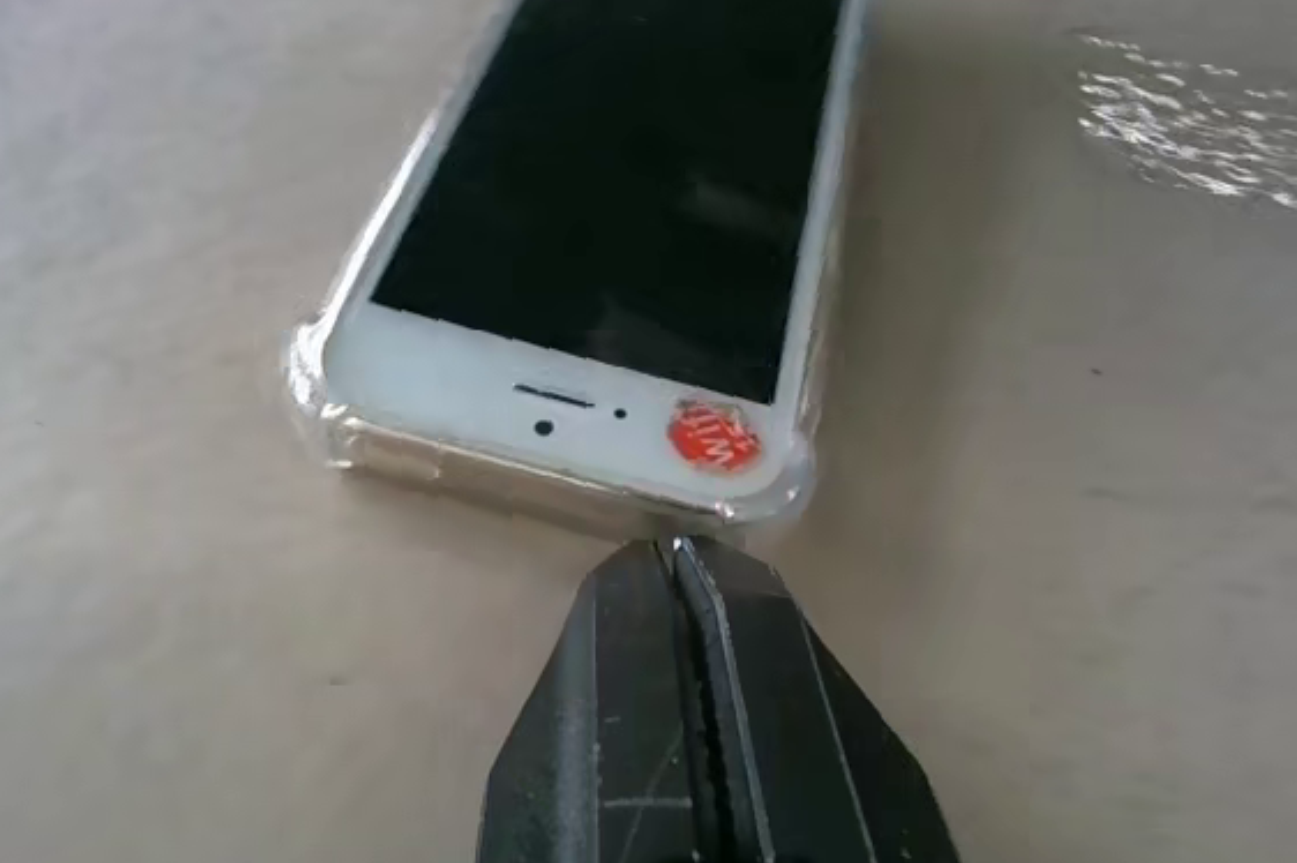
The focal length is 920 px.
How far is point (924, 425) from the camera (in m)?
0.119
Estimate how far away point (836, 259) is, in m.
0.122
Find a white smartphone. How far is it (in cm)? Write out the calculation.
Location: (582, 278)
Edge pixels: (398, 177), (829, 242)
Apparent size = sqrt((829 - 398)^2 + (242 - 177)^2) = 436 px
Actual size: about 5.9 cm
Depth = focal length * actual size / apparent size = 920 * 5.9 / 436 = 12.4 cm
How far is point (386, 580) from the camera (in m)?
0.105
